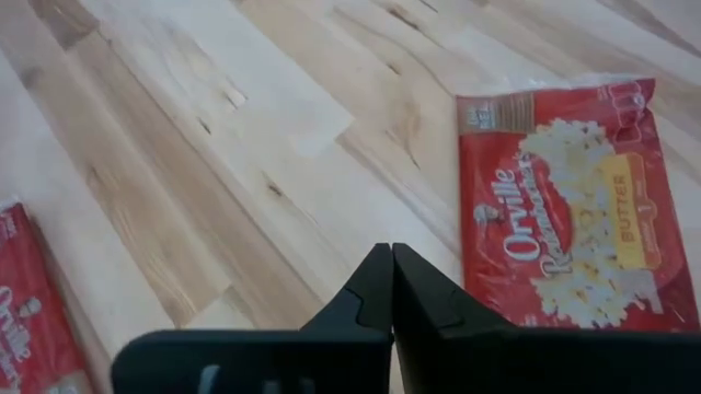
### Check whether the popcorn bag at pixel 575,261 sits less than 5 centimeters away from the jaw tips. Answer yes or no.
No.

